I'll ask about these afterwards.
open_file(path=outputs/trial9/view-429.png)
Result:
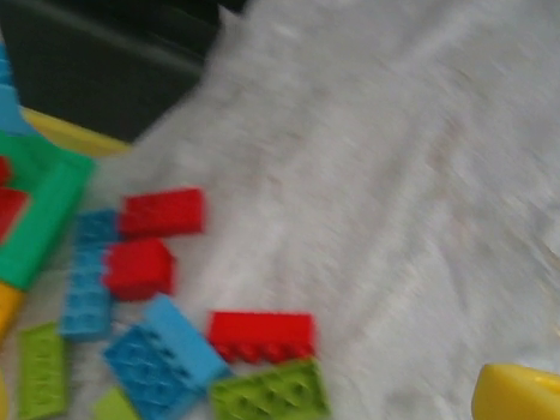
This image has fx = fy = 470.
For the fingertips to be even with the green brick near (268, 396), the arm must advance 127 millimeters.
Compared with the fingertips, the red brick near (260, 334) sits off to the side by 14 millimeters right.
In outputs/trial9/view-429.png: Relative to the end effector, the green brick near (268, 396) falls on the right.
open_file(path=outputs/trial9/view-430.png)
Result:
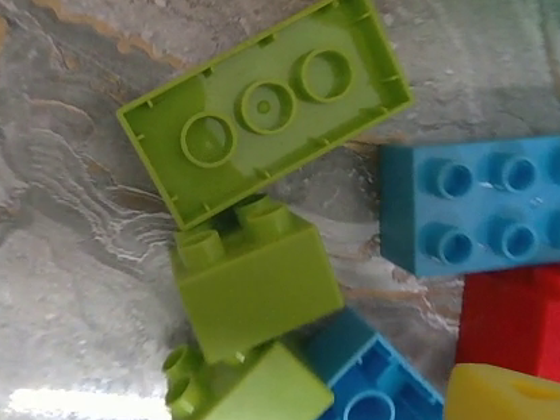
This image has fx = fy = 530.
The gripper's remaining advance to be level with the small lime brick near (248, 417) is 12 millimeters.
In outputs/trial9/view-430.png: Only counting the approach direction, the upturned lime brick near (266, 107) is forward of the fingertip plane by 54 millimeters.
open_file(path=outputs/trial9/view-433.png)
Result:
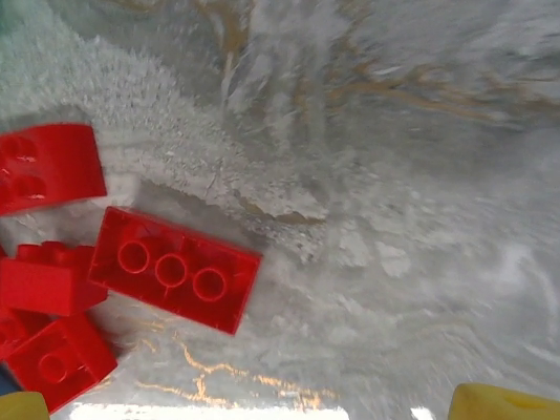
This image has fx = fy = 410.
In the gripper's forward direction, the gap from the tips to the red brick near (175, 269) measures 77 millimeters.
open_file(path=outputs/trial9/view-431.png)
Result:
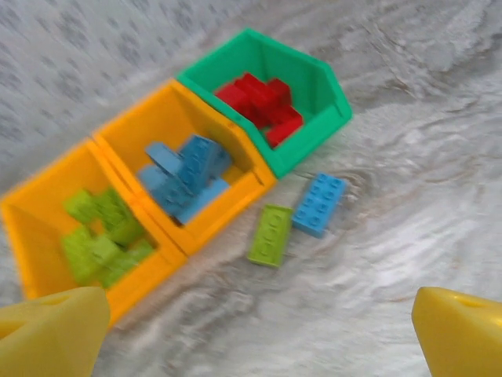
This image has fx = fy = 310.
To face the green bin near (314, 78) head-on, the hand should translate 63 millimeters right and 34 millimeters up.
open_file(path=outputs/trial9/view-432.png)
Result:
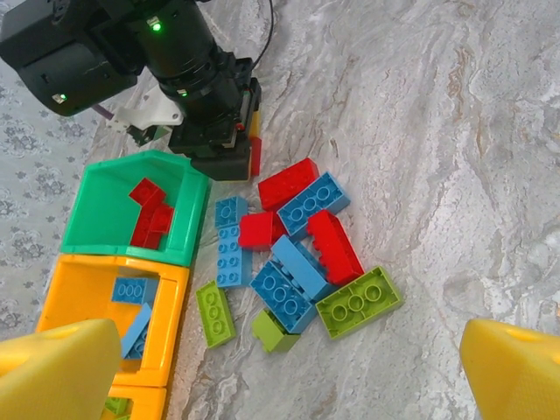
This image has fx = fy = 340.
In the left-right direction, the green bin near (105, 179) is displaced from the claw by 245 millimeters left.
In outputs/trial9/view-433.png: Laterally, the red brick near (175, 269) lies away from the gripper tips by 28 millimeters left.
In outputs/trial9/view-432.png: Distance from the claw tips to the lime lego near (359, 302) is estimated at 198 millimeters.
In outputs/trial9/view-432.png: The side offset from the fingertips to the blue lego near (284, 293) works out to 3 millimeters left.
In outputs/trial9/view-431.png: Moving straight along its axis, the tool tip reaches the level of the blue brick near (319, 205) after 206 millimeters.
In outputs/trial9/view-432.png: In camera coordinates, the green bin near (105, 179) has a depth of 457 millimeters.
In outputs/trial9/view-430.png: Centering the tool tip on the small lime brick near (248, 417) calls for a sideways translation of 6 millimeters right.
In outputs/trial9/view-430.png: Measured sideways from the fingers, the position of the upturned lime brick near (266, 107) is 11 millimeters right.
